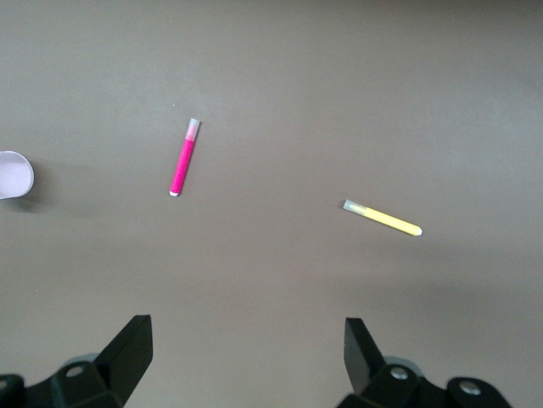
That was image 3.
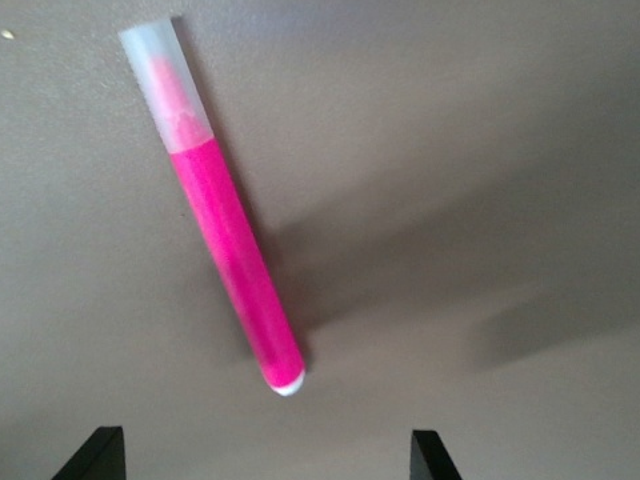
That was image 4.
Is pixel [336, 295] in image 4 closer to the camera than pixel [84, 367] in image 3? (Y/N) N
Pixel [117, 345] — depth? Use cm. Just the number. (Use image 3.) 12.2
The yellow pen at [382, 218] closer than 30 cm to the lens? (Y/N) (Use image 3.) N
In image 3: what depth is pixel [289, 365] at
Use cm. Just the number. 59.8
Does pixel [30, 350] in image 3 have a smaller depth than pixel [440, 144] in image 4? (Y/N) N
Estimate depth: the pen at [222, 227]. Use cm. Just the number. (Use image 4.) 16.5
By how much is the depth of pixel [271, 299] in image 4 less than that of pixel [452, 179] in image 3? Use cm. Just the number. 34.8
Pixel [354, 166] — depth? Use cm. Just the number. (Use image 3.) 53.7
